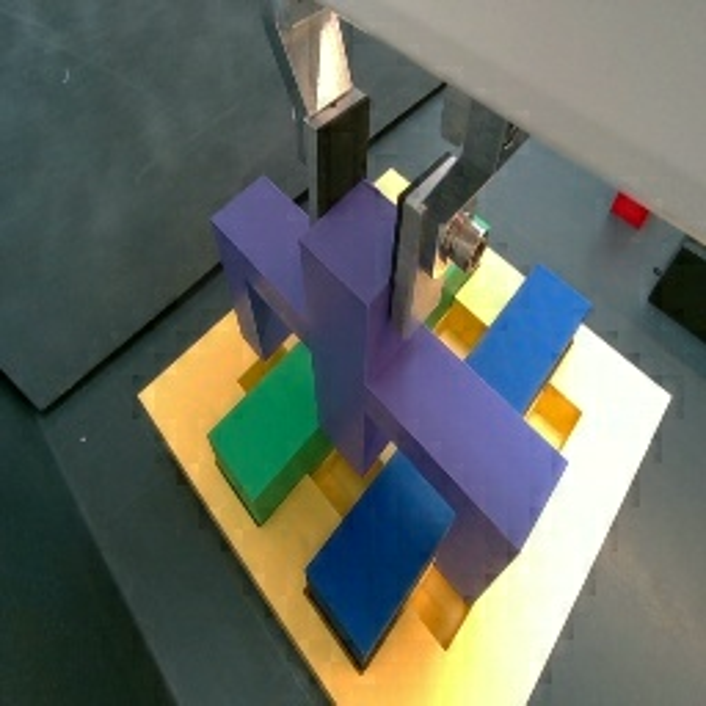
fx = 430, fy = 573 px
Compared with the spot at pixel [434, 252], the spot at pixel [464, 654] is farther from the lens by 87 millimeters.
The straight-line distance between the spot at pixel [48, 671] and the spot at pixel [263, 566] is 94 millimeters.
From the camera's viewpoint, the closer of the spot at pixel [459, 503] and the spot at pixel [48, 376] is the spot at pixel [459, 503].
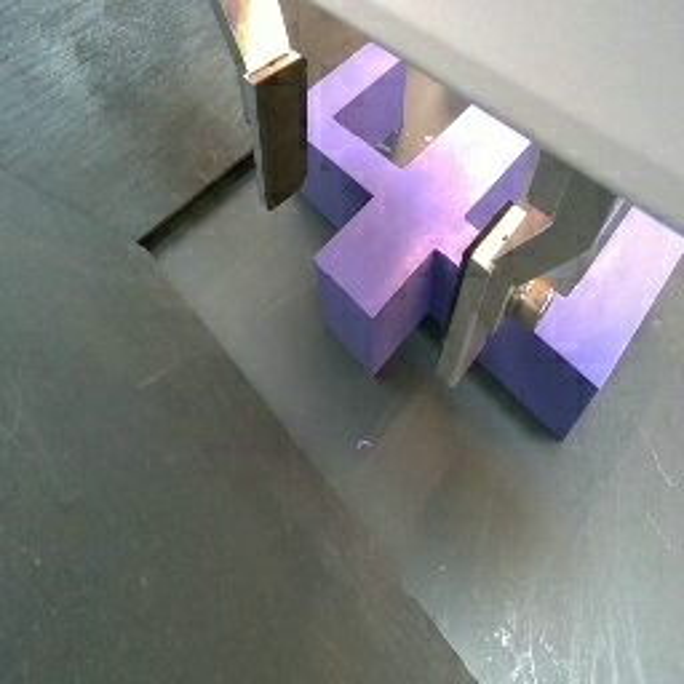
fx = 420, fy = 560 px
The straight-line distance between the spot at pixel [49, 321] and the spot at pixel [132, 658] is 82 millimeters.
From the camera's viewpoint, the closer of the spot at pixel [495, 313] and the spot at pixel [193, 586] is the spot at pixel [193, 586].
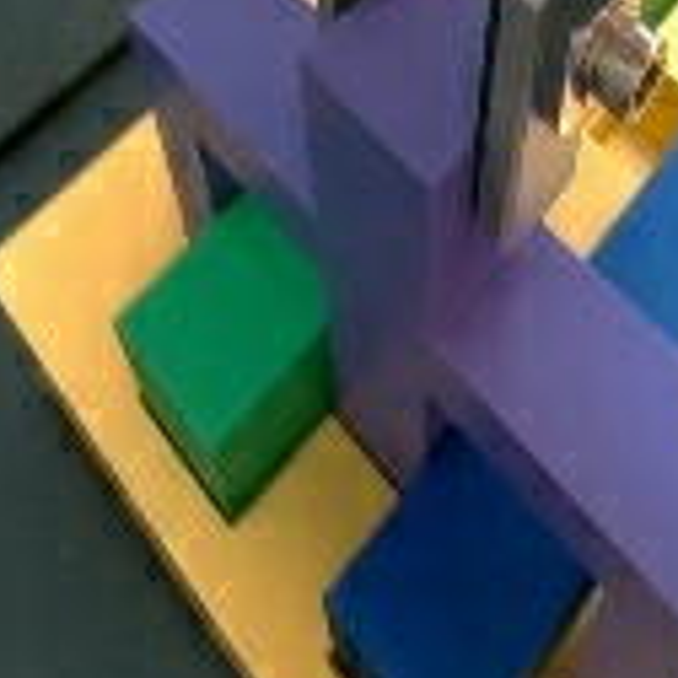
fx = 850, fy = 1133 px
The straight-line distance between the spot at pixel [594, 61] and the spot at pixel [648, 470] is 55 millimeters.
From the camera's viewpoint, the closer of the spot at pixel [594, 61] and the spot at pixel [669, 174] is the spot at pixel [594, 61].
